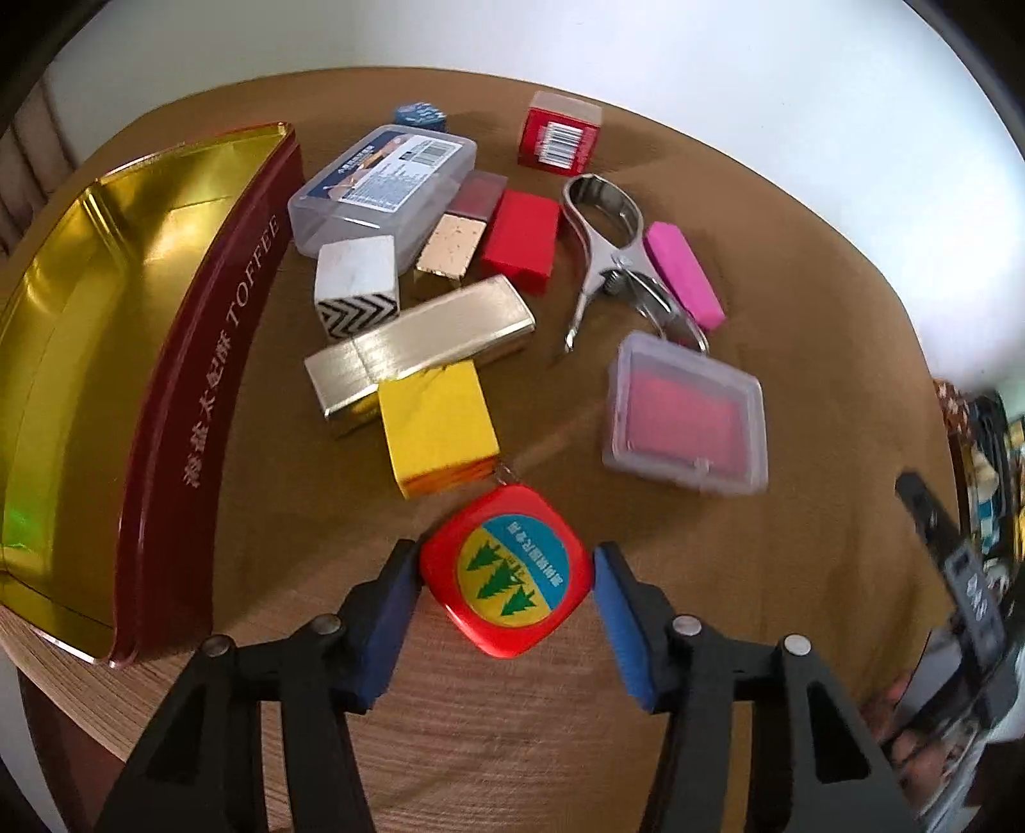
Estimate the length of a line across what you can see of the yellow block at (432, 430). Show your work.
Actual size ≈ 3.2 cm
Edges: (387, 442), (488, 416)
Size in the image = √((488 - 387)² + (442 - 416)²) = 104 px
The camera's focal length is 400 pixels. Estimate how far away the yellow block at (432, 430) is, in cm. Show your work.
Distance from the camera = focal length · actual size / size in the image = 400 · 3.2 / 104 = 12.3 cm
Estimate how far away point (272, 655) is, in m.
0.063
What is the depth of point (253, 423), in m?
0.140
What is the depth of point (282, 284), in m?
0.163
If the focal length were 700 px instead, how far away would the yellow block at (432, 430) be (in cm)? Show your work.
Distance from the camera = focal length · actual size / size in the image = 700 · 3.2 / 104 = 21.5 cm
